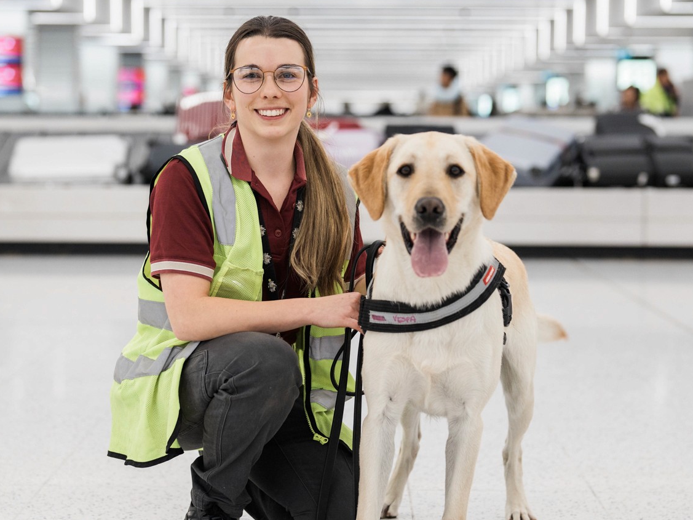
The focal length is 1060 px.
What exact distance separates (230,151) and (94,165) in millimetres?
8254

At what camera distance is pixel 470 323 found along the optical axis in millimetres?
2370

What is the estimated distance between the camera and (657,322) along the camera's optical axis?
21.8 ft

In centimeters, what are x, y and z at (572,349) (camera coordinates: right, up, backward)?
(121, -48, -571)

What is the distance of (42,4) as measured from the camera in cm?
2273

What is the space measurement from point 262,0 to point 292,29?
24.4m

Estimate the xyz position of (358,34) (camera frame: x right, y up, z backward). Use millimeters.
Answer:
(412, 7605, -35654)

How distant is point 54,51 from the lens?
27.3m

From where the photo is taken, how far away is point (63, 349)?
18.0ft

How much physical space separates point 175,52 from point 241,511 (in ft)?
121

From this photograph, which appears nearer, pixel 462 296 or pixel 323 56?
pixel 462 296

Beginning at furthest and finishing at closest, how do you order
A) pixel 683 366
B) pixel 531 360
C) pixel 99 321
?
pixel 99 321 → pixel 683 366 → pixel 531 360

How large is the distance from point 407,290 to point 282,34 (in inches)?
27.2

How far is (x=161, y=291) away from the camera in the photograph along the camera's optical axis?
258 centimetres

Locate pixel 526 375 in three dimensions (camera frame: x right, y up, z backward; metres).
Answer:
(0.47, -0.31, -2.80)

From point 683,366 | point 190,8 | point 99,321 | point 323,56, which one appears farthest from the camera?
point 323,56

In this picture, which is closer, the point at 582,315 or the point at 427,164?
the point at 427,164

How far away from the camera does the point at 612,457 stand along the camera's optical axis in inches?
145

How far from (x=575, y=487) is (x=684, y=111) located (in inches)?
509

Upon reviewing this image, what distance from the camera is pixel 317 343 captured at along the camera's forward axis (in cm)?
271

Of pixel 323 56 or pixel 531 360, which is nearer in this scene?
pixel 531 360

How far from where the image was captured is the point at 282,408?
2.46 m

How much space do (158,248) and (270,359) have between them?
0.37 m
